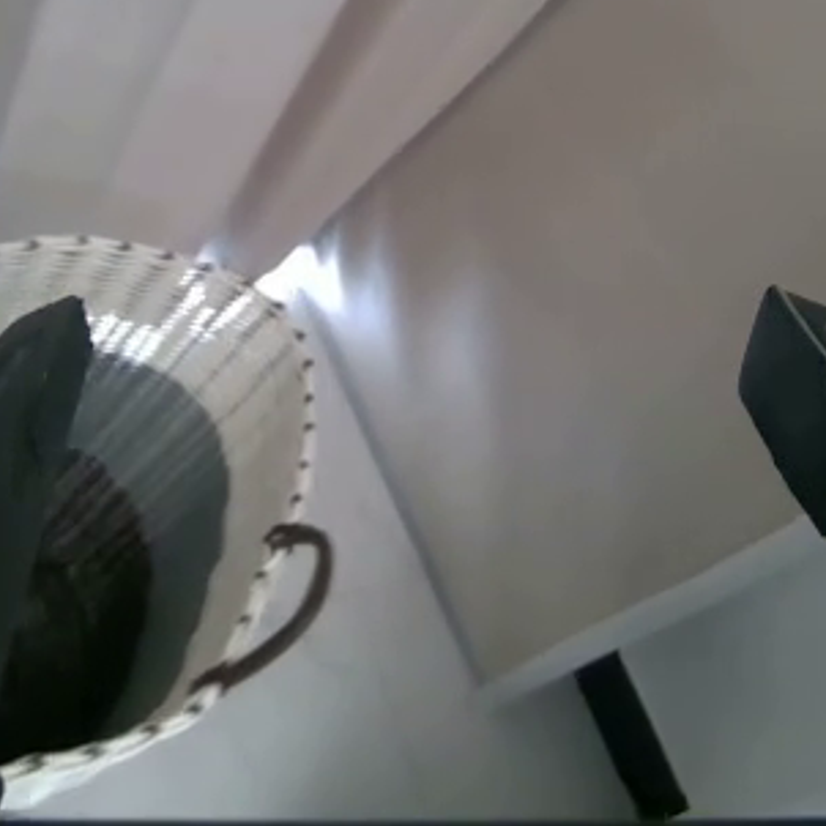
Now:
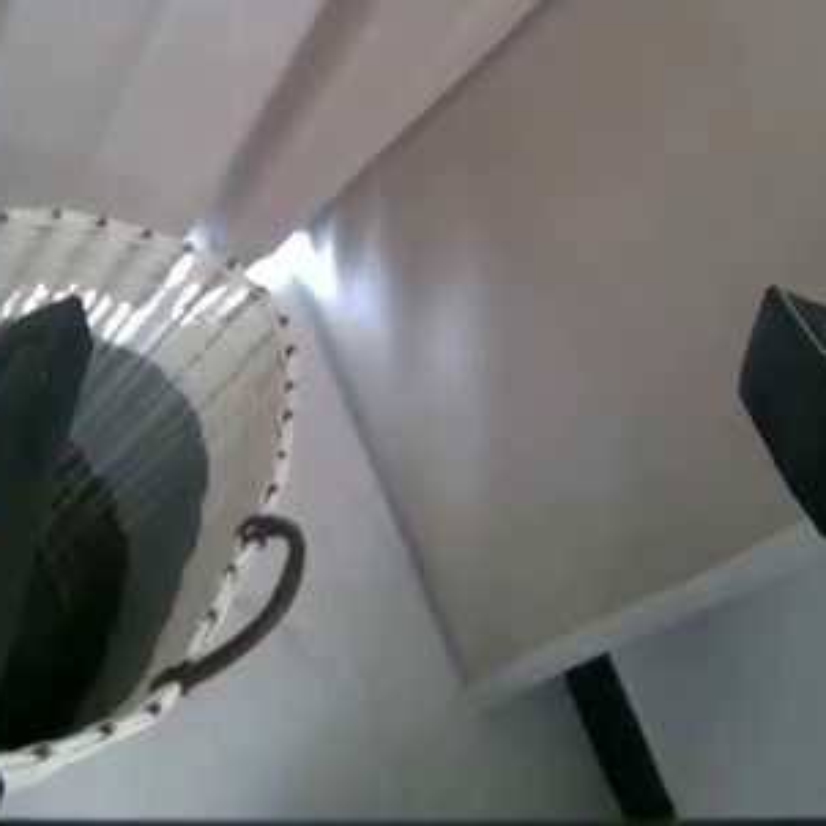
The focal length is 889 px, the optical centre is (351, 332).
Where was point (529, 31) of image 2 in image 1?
[524, 48]
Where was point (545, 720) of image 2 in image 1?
[558, 719]
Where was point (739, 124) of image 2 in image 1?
[731, 134]
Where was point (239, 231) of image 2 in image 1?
[248, 249]
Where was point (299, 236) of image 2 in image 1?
[303, 250]
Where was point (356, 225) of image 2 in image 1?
[360, 239]
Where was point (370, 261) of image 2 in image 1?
[374, 272]
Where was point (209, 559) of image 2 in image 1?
[236, 566]
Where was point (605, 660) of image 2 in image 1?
[615, 658]
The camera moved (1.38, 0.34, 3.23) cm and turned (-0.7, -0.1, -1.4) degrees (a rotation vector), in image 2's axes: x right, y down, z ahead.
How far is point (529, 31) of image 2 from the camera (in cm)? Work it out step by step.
In image 1: (524, 48)
Lens distortion: small
Without the rotation = (524, 48) rotated by (0.7, 0.1, 1.4) degrees = (533, 40)
Disparity in y = 40 − 31 = 9 px, too small to triangulate
Estimated depth ≈ 126.1 cm
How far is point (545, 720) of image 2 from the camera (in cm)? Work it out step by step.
In image 1: (558, 719)
Lens distortion: small
Without the rotation = (558, 719) rotated by (0.7, 0.1, 1.4) degrees = (549, 711)
Disparity in y = 711 − 720 = -9 px, too small to triangulate
Estimated depth ≈ 131.8 cm
